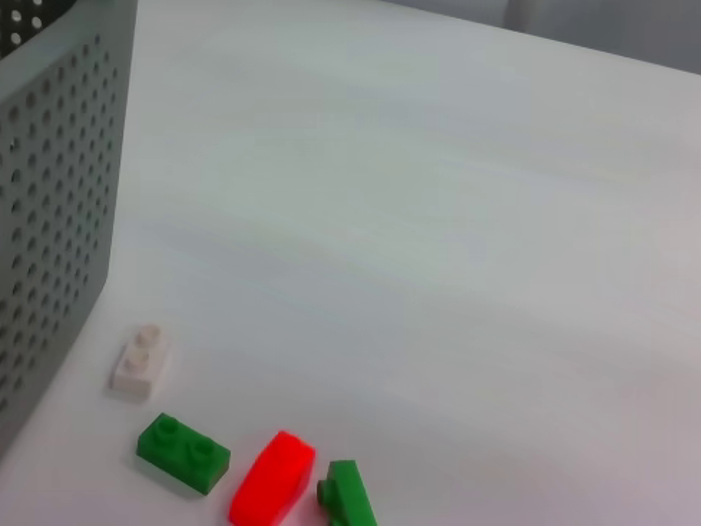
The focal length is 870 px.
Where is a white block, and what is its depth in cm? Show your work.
Location: (138, 359)
Opposite edges: (126, 395), (157, 326)
Apparent size = sqrt((157 - 126)**2 + (395 - 326)**2) = 76 px
Real size ~ 3.2 cm
Depth = focal length * real size / apparent size = 870 * 3.2 / 76 = 36.6 cm
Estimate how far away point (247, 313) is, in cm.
39.9
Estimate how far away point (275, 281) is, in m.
0.42
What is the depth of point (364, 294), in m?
0.42
